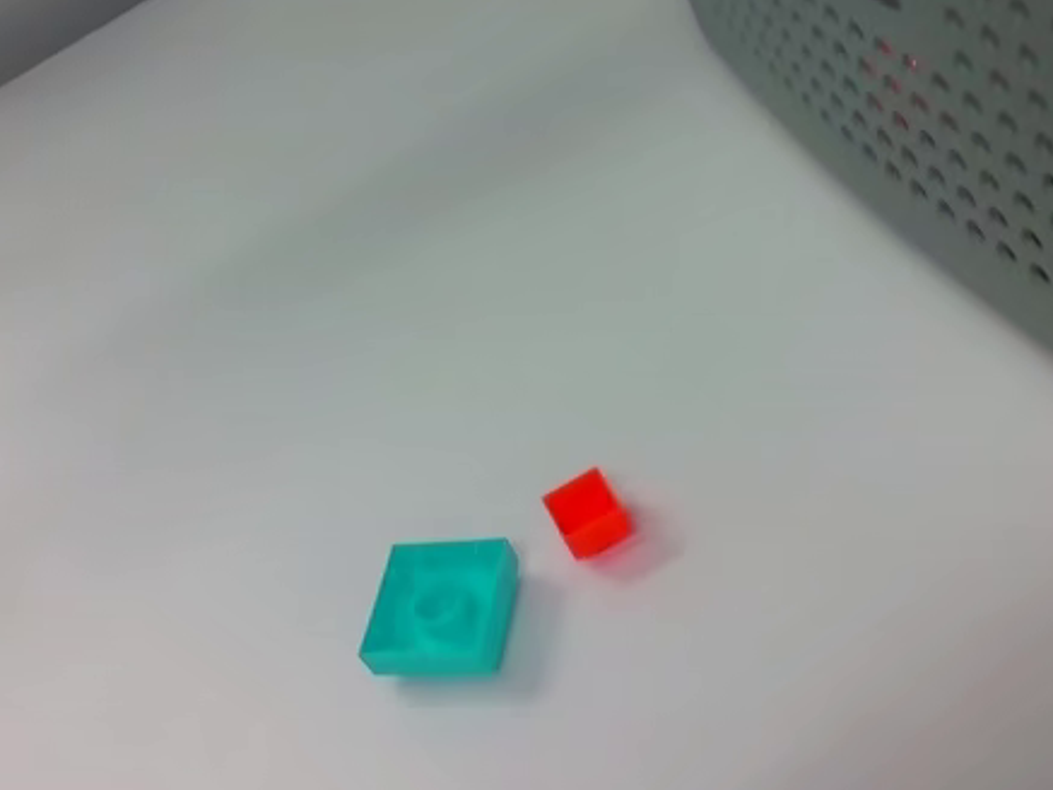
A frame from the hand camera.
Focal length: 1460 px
Edge to edge, the red block near (591, 509) spans 1.6 centimeters.
In camera coordinates, the red block near (591, 509) has a depth of 34.0 centimeters.
The camera's distance to the bin near (984, 32) comes out to 26.6 centimeters.
The real-world width of the teal block near (446, 605) is close to 3.4 centimeters.
